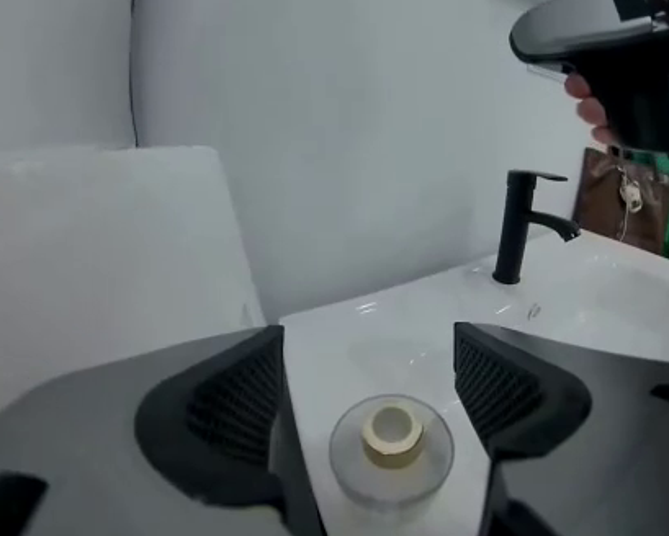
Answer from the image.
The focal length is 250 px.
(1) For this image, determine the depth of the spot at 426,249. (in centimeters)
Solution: 39.7 cm.
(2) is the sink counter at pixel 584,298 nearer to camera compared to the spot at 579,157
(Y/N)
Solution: Y.
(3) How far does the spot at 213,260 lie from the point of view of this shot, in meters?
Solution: 0.213 m.
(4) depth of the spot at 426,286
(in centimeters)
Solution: 36.7 cm.
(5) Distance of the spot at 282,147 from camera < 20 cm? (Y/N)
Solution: N.
